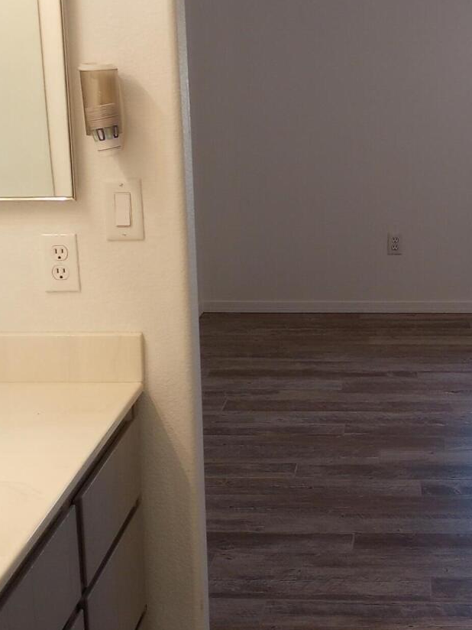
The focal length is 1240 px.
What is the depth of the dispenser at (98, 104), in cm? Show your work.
Edges: (97, 67), (106, 150)
Physical size ≈ 15.3 cm
Size in the image = √((106 − 97)² + (150 − 67)²) = 83 px
Distance from the camera = focal length × physical size ÷ size in the image = 1240 × 15.3 ÷ 83 = 228.6 cm
